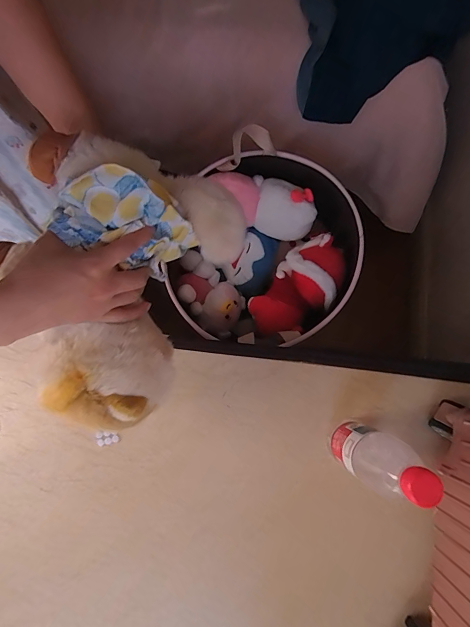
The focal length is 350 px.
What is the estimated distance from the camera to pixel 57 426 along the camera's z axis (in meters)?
0.520

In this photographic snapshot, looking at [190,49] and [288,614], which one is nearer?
[288,614]

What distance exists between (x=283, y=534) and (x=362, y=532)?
4.27 inches

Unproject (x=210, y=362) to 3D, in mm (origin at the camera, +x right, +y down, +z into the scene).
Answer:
(-37, 74, 536)

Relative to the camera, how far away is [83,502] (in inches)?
20.12

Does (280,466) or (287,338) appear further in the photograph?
(287,338)

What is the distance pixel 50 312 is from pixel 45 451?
326 millimetres

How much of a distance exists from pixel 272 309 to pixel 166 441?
0.287 metres

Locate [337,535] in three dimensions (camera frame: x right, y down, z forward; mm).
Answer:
(142, 306, 491)

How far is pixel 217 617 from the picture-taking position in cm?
48.5

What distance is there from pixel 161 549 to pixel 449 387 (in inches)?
18.66

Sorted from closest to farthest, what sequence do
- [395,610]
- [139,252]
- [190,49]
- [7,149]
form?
1. [139,252]
2. [7,149]
3. [395,610]
4. [190,49]

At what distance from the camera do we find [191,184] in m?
0.357

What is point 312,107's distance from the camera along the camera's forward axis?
28.85 inches

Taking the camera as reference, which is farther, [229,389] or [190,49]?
[190,49]

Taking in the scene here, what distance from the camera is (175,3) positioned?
710mm

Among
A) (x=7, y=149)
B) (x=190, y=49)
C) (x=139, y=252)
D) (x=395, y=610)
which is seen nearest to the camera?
(x=139, y=252)

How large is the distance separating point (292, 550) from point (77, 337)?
41.3cm

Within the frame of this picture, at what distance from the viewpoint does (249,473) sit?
509 mm

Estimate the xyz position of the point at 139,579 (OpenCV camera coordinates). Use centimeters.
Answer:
(-13.3, 37.1, 49.5)

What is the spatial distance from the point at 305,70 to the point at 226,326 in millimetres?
497

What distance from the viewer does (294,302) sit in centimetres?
63.1

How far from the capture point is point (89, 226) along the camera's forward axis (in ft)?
1.031
